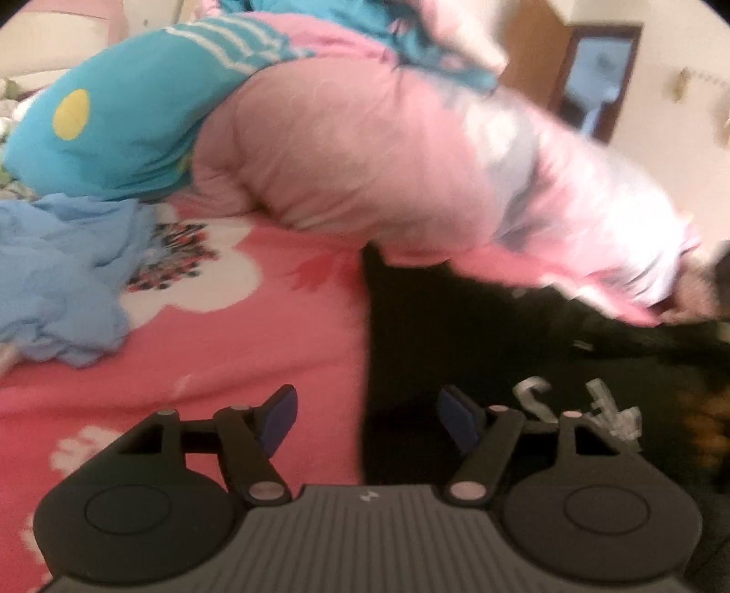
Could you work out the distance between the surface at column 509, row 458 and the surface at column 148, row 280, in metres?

From the surface at column 509, row 458 to the surface at column 148, row 280 it is 0.262 metres.

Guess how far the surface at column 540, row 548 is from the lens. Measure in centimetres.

The depth of the surface at column 540, row 548 is 4.0 centimetres.

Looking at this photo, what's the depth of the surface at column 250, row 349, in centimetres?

The range from the camera to the surface at column 250, row 349 is 19.5 centimetres.

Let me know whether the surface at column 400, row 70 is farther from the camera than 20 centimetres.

Yes.

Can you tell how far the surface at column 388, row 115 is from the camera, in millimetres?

In this image, the depth of the surface at column 388, row 115 is roughly 294 millimetres.

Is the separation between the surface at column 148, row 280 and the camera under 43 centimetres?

Yes.

